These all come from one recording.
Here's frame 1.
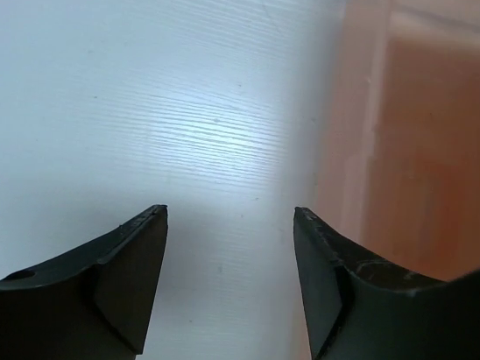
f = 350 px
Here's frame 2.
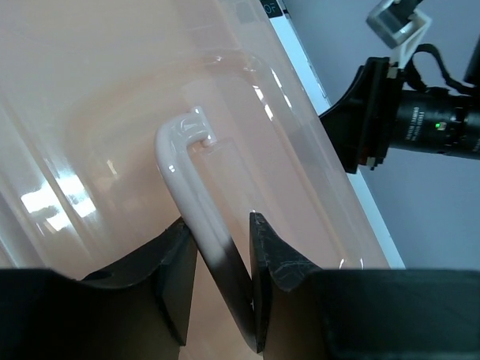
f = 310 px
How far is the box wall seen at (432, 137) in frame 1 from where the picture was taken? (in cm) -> 34.1 centimetres
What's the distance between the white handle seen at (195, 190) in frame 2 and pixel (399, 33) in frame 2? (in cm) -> 25.4 centimetres
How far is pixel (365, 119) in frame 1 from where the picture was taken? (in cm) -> 33.1 centimetres
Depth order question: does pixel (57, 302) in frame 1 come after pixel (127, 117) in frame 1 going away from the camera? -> No
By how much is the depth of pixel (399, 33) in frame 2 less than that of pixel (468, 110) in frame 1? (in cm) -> 7.5 centimetres
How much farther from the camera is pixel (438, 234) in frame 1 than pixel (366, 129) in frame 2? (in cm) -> 7.1 centimetres
